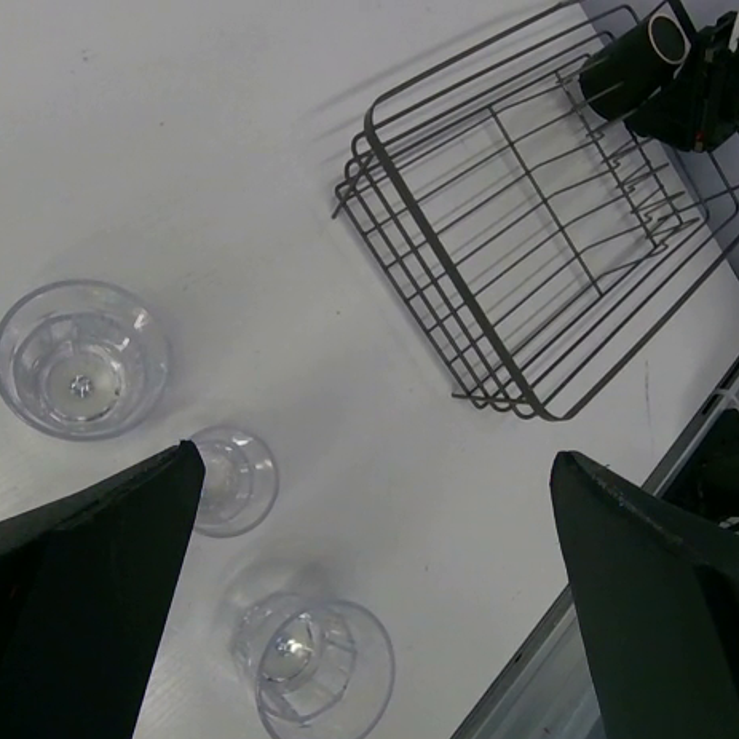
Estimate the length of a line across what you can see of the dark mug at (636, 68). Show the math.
Real size ≈ 6.4 cm
Edge pixels: (615, 40), (655, 92)
Size in pixels = √((655 − 615)² + (92 − 40)²) = 66 px
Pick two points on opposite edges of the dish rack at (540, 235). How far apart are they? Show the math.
Real size ≈ 35.1 cm
Edge pixels: (423, 74), (659, 327)
Size in pixels = √((659 − 423)² + (327 − 74)²) = 346 px
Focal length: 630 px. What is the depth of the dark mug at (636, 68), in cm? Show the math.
Distance = focal length × real size ÷ size in pixels = 630 × 6.4 ÷ 66 = 61.1 cm
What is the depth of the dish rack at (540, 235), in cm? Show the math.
Distance = focal length × real size ÷ size in pixels = 630 × 35.1 ÷ 346 = 63.9 cm
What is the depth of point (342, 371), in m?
0.479
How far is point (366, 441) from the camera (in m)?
0.479
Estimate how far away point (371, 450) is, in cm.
48.1
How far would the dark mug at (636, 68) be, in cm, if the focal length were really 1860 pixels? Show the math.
Distance = focal length × real size ÷ size in pixels = 1860 × 6.4 ÷ 66 = 180.4 cm
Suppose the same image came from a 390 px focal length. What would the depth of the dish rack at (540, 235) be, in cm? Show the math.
Distance = focal length × real size ÷ size in pixels = 390 × 35.1 ÷ 346 = 39.6 cm
